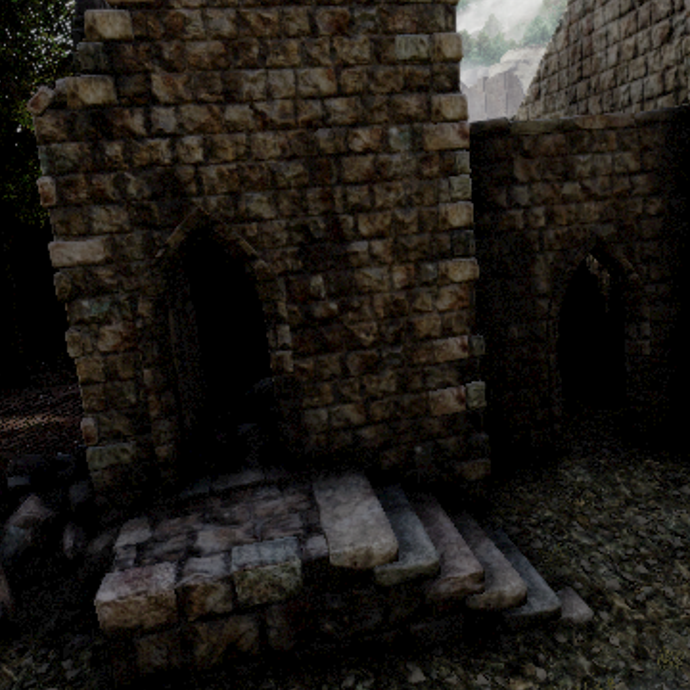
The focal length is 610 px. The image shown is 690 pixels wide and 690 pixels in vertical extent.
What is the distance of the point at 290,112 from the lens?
861 centimetres

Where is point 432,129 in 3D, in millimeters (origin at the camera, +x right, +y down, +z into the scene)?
(1317, -3245, 8917)

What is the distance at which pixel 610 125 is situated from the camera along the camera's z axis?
10.5 metres

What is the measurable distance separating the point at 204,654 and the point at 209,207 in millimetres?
5673

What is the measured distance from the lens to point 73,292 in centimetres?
863

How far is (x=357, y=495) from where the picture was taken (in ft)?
28.8

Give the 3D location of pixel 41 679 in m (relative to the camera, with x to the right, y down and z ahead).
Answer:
(-3.52, 3.87, 7.65)

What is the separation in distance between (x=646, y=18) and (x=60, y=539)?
556 inches

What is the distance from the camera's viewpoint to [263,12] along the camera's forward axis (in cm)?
829

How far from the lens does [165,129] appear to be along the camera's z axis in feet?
27.6

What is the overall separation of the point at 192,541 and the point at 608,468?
25.0ft

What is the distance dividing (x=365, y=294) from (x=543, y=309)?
3.77 m

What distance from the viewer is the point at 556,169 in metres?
10.6

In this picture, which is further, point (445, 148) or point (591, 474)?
point (591, 474)

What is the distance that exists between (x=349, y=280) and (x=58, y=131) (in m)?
4.42

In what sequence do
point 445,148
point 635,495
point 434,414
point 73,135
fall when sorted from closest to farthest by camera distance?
point 73,135
point 445,148
point 434,414
point 635,495

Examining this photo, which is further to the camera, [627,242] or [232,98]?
[627,242]

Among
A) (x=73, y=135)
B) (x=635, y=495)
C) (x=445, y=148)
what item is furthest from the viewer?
(x=635, y=495)

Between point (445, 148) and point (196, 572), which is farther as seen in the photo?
point (445, 148)

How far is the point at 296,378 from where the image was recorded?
9.41 m

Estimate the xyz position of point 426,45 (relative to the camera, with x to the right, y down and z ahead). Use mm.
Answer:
(1207, -4423, 8681)

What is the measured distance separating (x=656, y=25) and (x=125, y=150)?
10.5 meters

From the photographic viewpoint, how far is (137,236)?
8.63 meters
